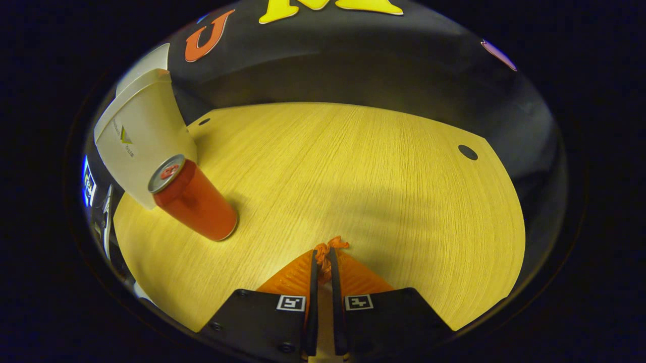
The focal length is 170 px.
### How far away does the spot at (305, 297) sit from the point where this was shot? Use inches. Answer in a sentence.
The distance between the camera and the spot at (305, 297) comes out to 2.6 inches.

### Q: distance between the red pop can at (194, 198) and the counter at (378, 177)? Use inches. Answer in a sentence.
From the red pop can at (194, 198) to the counter at (378, 177) it is 8.6 inches.

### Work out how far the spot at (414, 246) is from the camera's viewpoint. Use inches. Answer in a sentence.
Looking through the camera, the spot at (414, 246) is about 5.7 inches away.

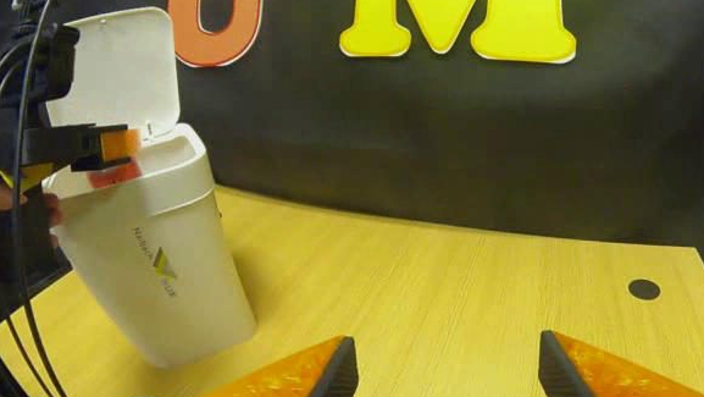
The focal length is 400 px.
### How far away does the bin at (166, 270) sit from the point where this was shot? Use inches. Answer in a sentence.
The distance between the camera and the bin at (166, 270) comes out to 15.3 inches.

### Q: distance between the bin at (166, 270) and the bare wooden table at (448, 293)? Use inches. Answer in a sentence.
From the bin at (166, 270) to the bare wooden table at (448, 293) it is 15.0 inches.

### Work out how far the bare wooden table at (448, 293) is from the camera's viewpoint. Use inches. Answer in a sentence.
Looking through the camera, the bare wooden table at (448, 293) is about 21.2 inches away.

